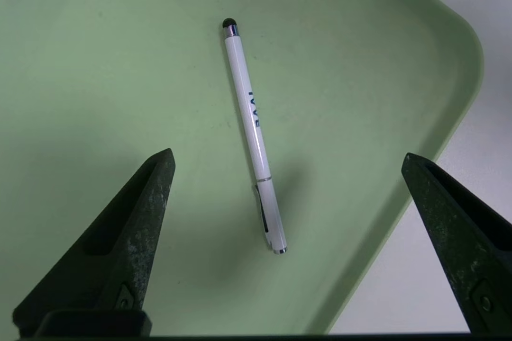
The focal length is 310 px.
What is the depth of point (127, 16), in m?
0.173
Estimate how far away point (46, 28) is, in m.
0.170
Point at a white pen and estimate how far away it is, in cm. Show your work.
Position in the image: (272, 221)
Opposite edges: (227, 18), (279, 253)
Size in pixels = √((279 − 227)² + (253 − 18)²) = 241 px
Actual size ≈ 14.1 cm
Depth = focal length × actual size / size in pixels = 310 × 14.1 / 241 = 18.1 cm
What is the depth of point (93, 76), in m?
0.175
